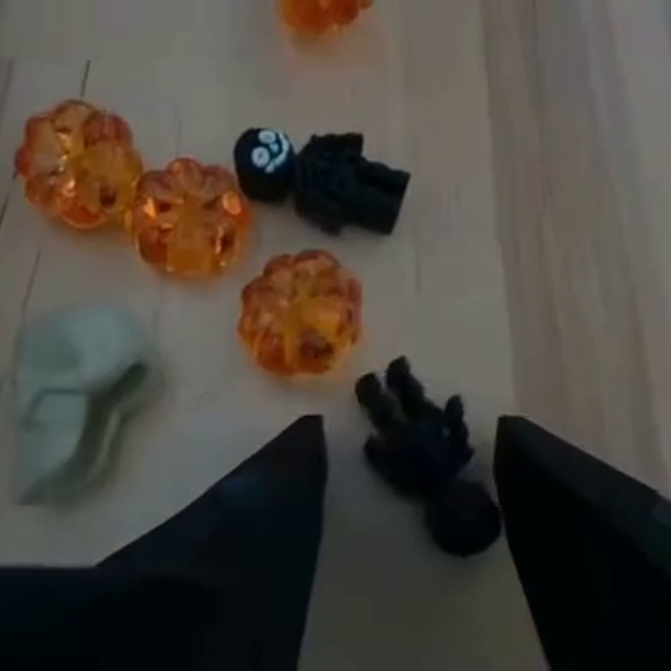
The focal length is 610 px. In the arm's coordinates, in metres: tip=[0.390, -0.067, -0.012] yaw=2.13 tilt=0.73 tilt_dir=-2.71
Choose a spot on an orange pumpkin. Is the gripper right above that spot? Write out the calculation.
Orange pumpkin: at (302, 299)
Spot straight below the gripper: (407, 442)
Offset right in the image ≈ -0.019 m
Offset up in the image ≈ 0.022 m
Image right, in the arm's axes = (cos(yaw), sin(yaw)) = (cos(2.13), sin(2.13)) = (-0.531, 0.848)
Image up, in the arm's axes = (-sin(yaw), cos(yaw)) = (-0.848, -0.531)
Move = offset right · image right + offset up · image up = -0.019 · (-0.531, 0.848) + 0.022 · (-0.848, -0.531) = (-0.009, -0.028) m
Goal = tip + move = (0.390, -0.067) + (-0.009, -0.028) = (0.381, -0.095) m
Distance to move = √((-0.009)² + (-0.028)²) = 0.029 m
Lined up (within 0.02 m)? 0.029 ≥ 0.02, so no
